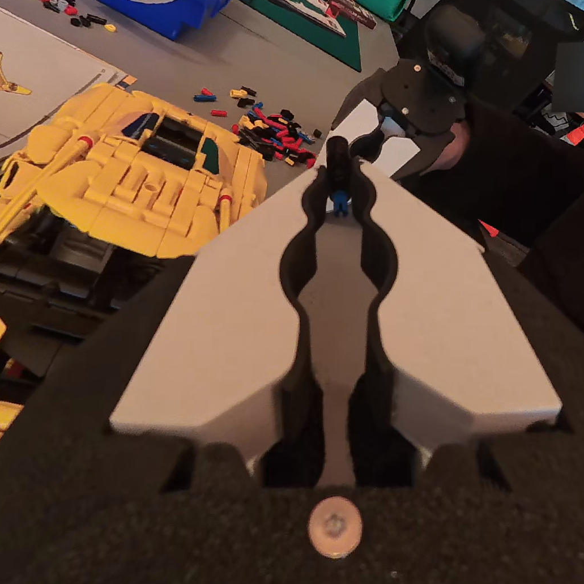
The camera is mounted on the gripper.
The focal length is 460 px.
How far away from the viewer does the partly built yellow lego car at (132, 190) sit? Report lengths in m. about 0.193 m
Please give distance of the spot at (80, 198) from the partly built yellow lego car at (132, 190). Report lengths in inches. about 0.8 in
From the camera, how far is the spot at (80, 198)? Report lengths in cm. about 17.8 cm
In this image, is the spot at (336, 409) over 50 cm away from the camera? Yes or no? no
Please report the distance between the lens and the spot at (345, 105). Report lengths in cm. about 35.5 cm
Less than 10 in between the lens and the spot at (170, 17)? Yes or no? no
